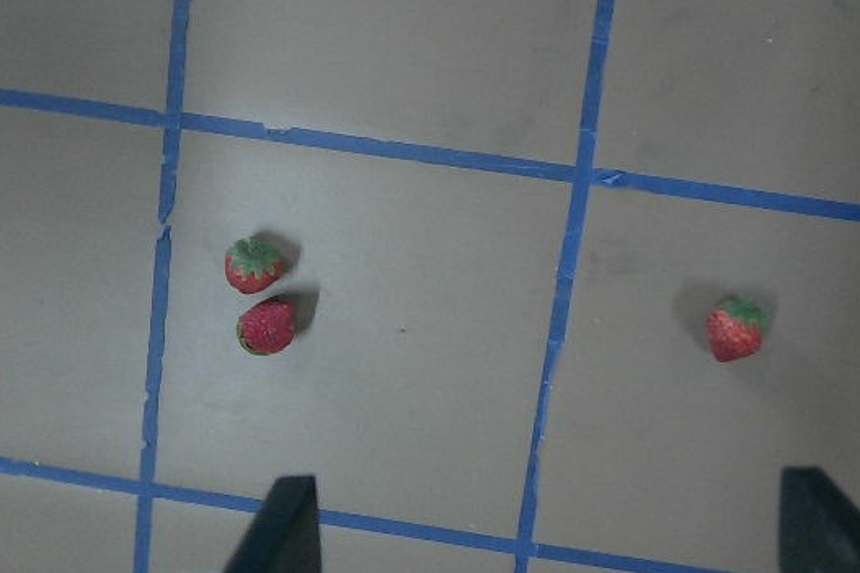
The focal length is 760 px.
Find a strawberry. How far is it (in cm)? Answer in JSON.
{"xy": [736, 327], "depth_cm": 42.3}
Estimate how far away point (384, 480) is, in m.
0.47
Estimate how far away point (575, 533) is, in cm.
47.0
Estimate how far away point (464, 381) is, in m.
0.46
